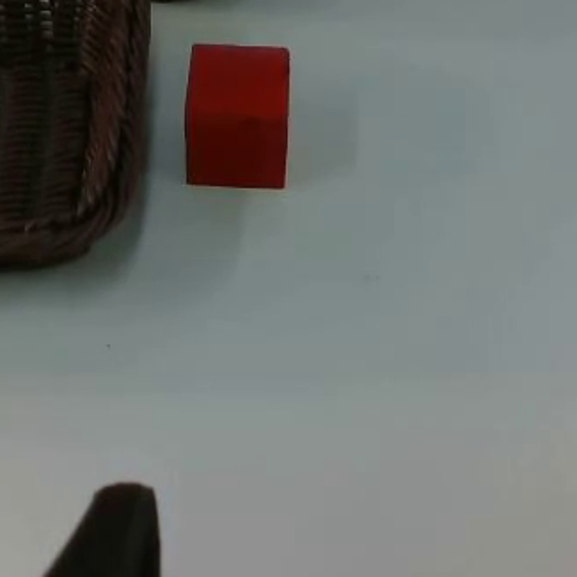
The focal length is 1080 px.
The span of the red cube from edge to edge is 0.046 meters.
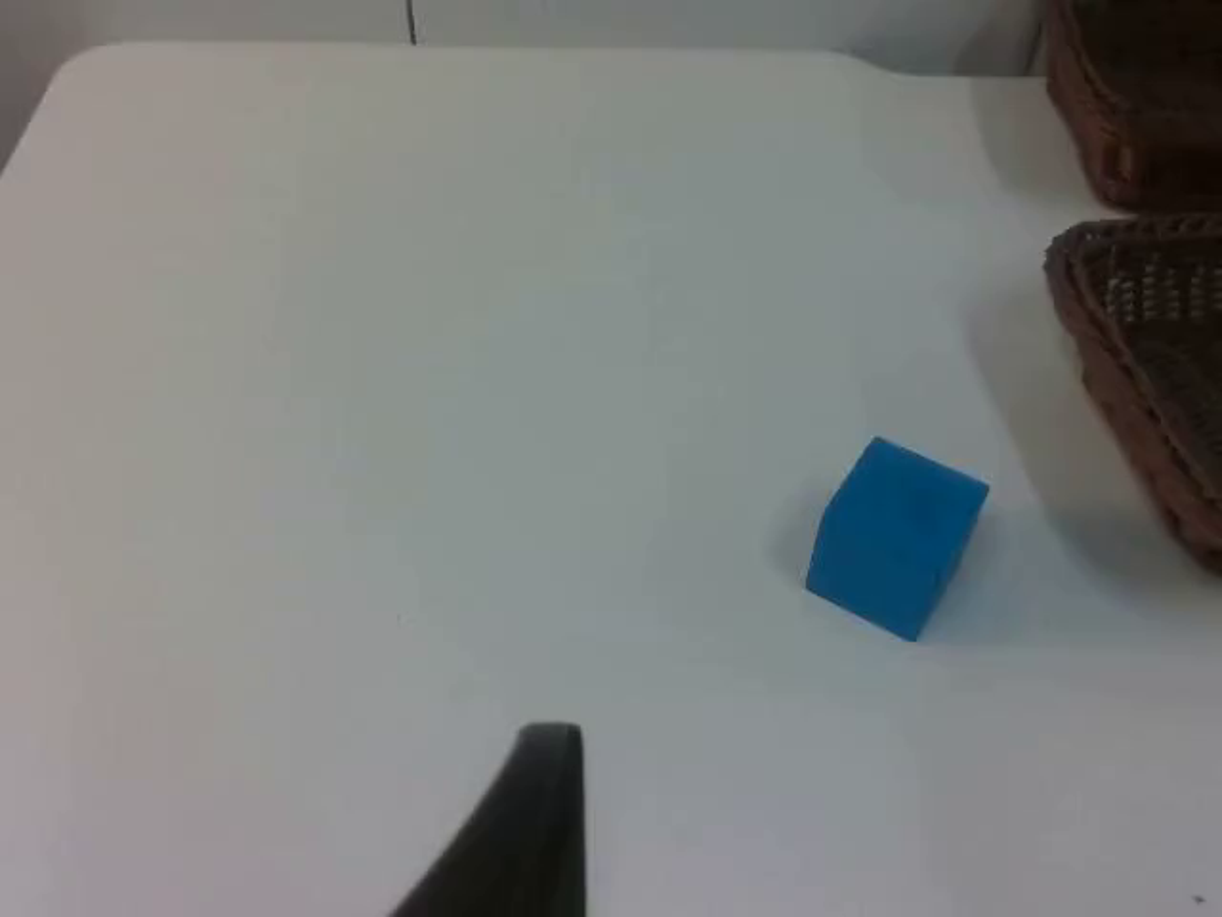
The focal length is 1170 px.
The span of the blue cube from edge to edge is 0.051 meters.
